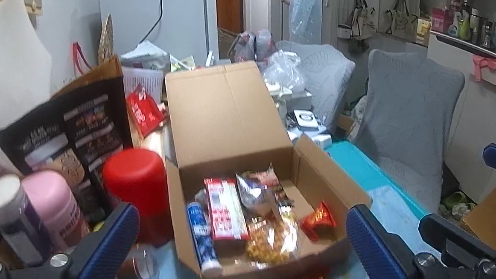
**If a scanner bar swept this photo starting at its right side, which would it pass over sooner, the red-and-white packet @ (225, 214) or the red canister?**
the red-and-white packet

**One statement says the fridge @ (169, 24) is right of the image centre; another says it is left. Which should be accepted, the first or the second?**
the second

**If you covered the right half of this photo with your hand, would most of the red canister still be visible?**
yes

